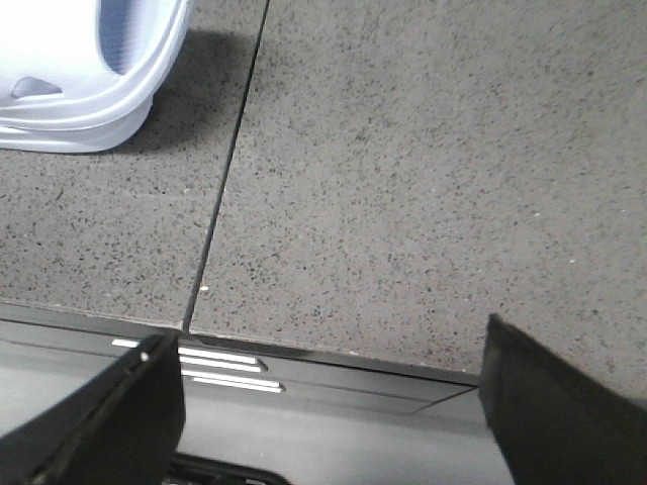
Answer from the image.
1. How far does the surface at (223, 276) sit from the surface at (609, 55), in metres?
0.312 metres
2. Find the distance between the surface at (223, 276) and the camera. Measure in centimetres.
30.0 centimetres
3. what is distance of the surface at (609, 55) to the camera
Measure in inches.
14.1 inches
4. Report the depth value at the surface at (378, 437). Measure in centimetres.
106.1 centimetres
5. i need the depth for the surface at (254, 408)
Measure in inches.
42.6 inches
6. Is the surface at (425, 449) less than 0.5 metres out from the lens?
no
